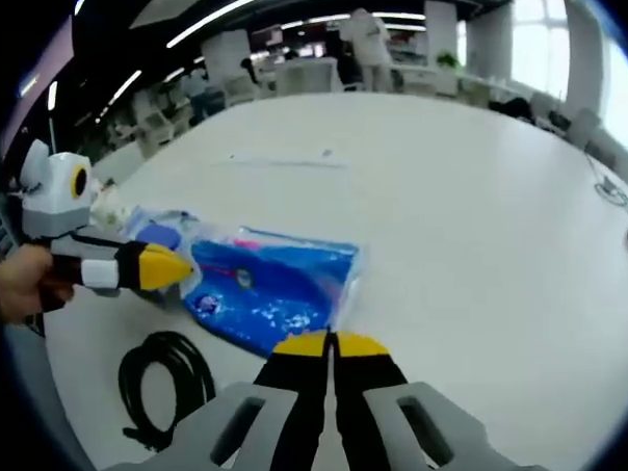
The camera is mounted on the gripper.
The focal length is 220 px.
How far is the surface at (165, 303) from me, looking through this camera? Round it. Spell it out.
eighteen centimetres
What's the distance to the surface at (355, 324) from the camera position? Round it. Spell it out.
fifteen centimetres
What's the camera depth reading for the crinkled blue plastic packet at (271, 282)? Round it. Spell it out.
sixteen centimetres
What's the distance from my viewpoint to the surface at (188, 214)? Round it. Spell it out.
twenty-seven centimetres
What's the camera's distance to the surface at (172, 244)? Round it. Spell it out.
twenty-three centimetres
